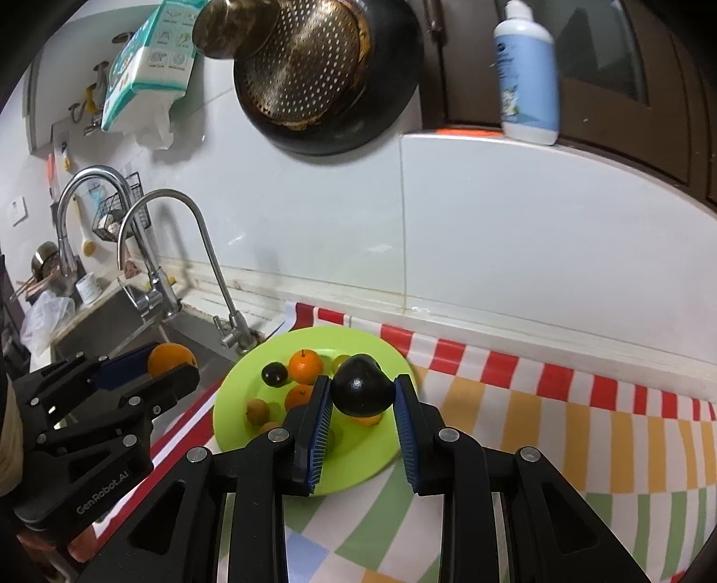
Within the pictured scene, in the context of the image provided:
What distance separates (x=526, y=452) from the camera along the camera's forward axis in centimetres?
6.3

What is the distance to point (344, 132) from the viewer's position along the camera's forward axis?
22.2cm

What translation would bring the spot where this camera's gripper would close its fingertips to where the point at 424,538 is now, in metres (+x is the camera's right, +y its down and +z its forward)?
(0.047, 0.143, 0.027)

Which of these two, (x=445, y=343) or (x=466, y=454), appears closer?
(x=466, y=454)

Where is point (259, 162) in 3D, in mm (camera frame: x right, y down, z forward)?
(-135, -191, 307)

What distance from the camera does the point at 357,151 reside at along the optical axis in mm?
251

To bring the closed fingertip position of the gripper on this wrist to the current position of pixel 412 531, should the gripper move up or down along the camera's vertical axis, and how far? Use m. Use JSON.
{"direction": "down", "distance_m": 0.139}

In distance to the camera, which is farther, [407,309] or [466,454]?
[407,309]

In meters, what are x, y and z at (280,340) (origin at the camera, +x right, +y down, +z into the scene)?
(-0.106, 0.041, 0.344)

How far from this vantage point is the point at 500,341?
283 millimetres

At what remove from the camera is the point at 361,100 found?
7.29 inches

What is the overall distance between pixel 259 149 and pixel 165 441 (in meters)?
0.378

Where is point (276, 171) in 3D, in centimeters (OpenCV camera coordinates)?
(-10.9, -17.2, 30.4)

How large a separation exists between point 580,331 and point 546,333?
44 millimetres

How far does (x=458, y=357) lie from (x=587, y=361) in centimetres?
16.3

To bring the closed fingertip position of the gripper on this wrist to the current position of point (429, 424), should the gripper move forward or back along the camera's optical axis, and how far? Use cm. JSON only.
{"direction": "back", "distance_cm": 4.6}

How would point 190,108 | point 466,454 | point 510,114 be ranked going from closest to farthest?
point 466,454, point 510,114, point 190,108

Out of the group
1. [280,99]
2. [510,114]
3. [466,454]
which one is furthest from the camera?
[280,99]

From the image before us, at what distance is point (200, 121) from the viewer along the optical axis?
301 mm

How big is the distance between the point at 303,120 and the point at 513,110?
7.68 inches

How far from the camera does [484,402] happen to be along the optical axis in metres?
0.259

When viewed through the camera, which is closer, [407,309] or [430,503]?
[430,503]

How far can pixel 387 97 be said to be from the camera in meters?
0.187

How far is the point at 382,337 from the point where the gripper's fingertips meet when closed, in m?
0.213

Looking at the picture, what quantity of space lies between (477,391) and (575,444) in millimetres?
131

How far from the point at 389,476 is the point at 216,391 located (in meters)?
0.229

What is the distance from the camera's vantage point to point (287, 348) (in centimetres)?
33.6
